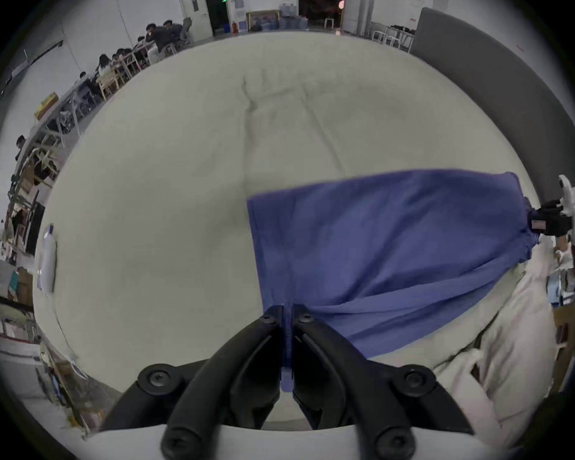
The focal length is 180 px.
### How much distance separates the camera from pixel (374, 91), in millimetres?
Pixel (374, 91) sits about 263 mm away.

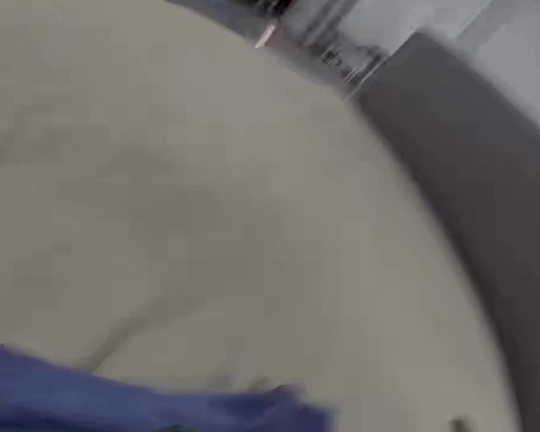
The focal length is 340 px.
### How much distance separates the camera from pixel (389, 35), in millimetres?
Pixel (389, 35) sits about 6815 mm away.

